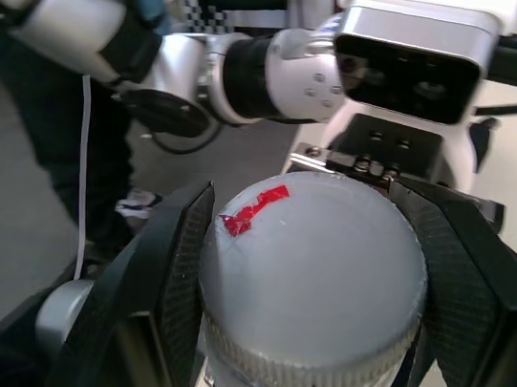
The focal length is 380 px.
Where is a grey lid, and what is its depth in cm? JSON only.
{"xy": [312, 279], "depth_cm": 7.4}
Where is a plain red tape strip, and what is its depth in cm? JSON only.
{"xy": [238, 224], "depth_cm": 8.3}
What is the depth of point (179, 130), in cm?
28.4
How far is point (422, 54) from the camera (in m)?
0.105
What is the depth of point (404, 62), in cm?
11.3
